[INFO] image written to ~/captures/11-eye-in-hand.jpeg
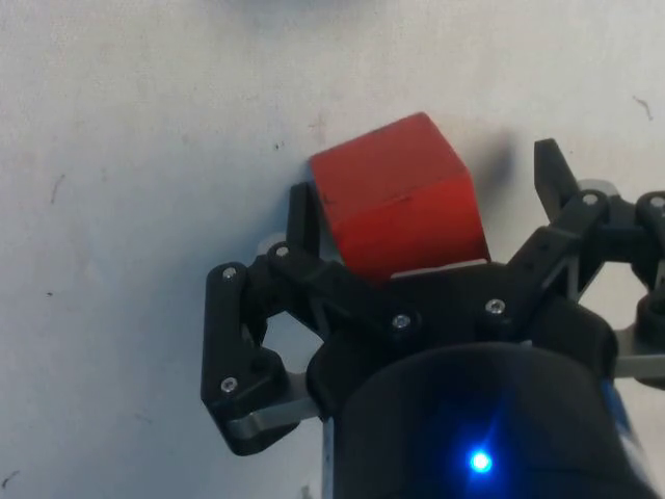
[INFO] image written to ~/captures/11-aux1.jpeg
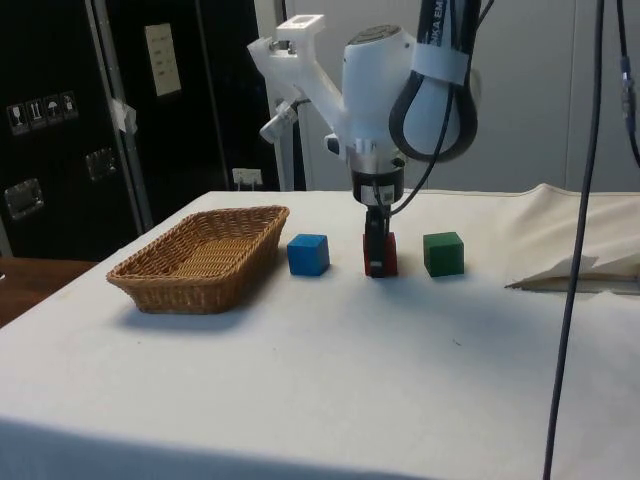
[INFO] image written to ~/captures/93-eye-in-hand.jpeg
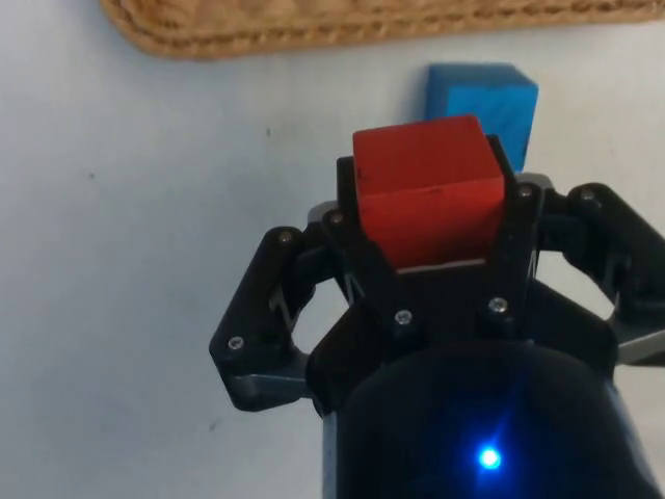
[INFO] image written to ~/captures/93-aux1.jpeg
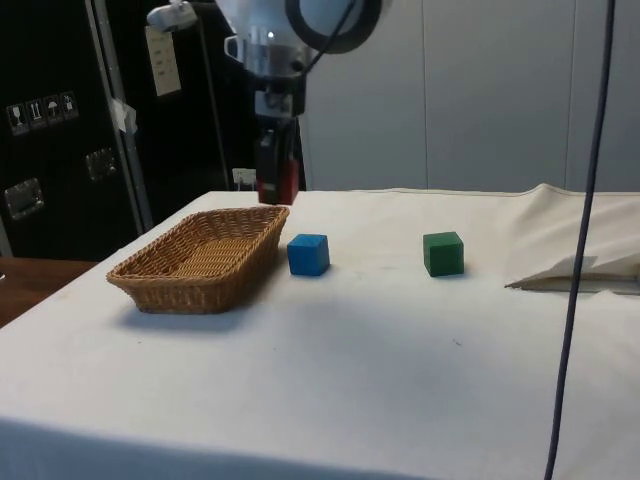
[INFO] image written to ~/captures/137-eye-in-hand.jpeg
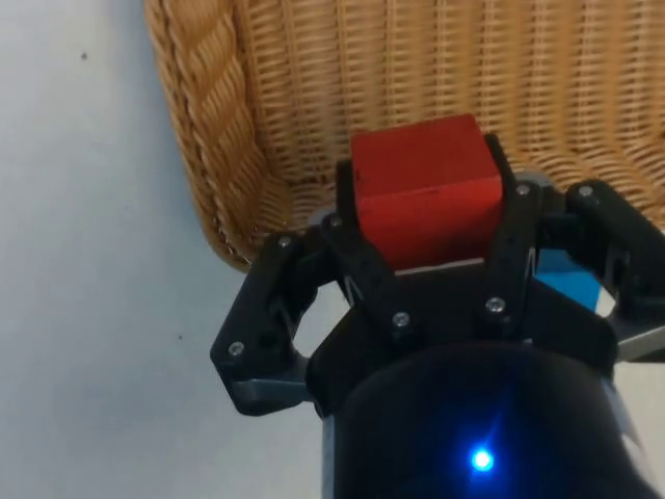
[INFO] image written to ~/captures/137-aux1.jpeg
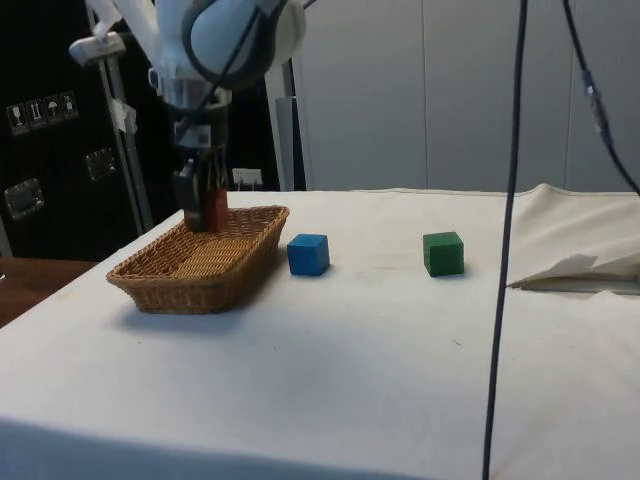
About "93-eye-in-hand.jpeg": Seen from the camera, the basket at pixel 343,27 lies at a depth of 0.30 meters.
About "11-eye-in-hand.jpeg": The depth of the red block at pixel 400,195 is 0.20 meters.
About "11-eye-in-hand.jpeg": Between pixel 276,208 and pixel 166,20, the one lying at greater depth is pixel 276,208.
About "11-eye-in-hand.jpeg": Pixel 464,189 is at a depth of 0.20 meters.
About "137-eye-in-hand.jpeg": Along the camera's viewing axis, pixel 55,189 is 0.36 meters out.
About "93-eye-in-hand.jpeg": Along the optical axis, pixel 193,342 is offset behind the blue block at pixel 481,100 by 0.13 meters.
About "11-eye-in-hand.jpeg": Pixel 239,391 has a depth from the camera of 0.15 meters.
